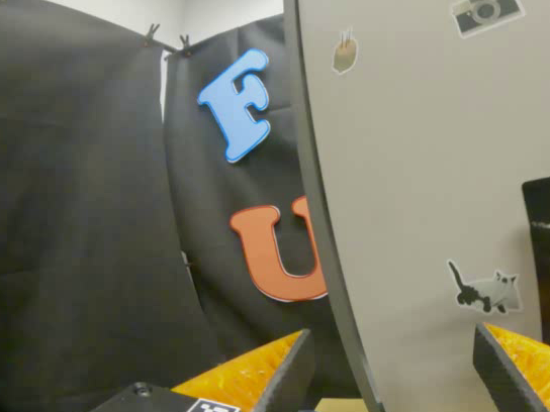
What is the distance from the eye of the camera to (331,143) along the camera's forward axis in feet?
0.910

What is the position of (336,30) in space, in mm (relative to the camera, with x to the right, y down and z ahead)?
(45, -190, 265)

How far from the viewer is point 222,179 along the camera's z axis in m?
0.897

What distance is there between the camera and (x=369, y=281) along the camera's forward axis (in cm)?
25.4

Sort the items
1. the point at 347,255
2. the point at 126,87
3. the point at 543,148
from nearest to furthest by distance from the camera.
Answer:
the point at 543,148, the point at 347,255, the point at 126,87

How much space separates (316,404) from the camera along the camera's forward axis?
83.1 cm

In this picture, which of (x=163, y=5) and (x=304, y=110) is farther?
(x=163, y=5)

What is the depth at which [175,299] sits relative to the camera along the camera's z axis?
0.806m

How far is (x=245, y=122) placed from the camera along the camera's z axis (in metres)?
0.869

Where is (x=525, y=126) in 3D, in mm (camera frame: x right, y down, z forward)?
(141, -53, 140)

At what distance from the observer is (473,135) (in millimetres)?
169

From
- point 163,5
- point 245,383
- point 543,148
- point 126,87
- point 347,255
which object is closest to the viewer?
point 245,383

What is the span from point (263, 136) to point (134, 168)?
0.363 m

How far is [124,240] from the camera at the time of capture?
0.735 m

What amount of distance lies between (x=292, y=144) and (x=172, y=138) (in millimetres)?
375

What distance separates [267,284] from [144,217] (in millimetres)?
379

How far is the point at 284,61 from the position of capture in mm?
829

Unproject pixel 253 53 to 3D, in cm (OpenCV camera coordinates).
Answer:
(-9.9, -49.7, 86.1)

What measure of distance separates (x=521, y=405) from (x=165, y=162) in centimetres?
94.5

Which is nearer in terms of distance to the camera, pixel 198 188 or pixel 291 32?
pixel 291 32

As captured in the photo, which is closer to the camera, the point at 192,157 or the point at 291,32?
the point at 291,32

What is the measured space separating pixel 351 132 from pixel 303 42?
14.3 cm

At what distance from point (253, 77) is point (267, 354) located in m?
0.878
